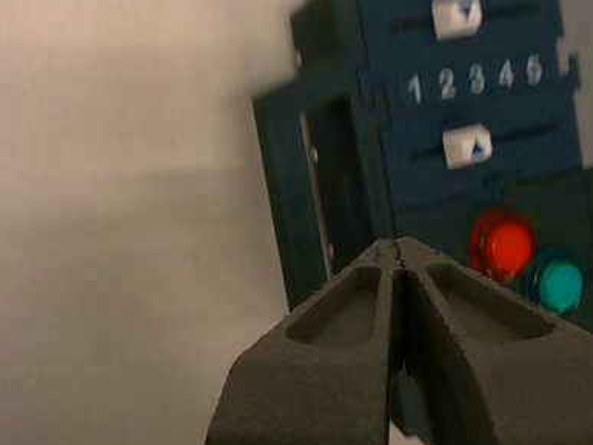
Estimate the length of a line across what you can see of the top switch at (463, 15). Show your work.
Real size ≈ 2.4 cm
Edges: (432, 20), (483, 13)
Size in pixels = √((483 - 432)² + (20 - 13)²) = 51 px
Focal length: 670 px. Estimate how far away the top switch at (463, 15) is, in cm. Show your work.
Depth = focal length × real size / size in pixels = 670 × 2.4 / 51 = 31.5 cm
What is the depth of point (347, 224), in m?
0.291
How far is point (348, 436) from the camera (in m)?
0.070
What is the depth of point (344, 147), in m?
0.290
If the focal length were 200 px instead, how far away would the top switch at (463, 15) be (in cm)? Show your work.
Depth = focal length × real size / size in pixels = 200 × 2.4 / 51 = 9.4 cm
